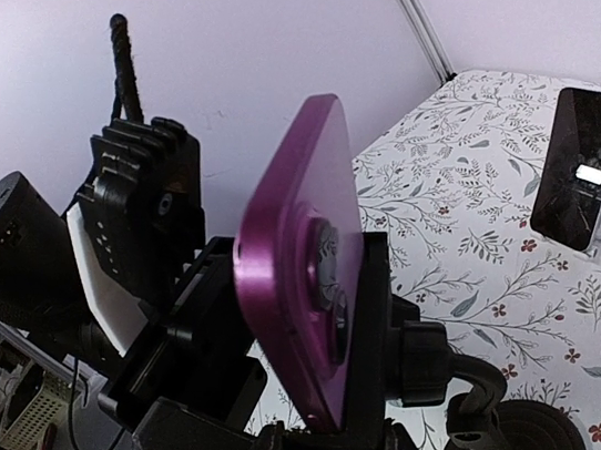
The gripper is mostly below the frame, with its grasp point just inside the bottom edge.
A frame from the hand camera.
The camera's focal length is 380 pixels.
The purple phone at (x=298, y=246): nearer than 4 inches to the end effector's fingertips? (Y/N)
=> Y
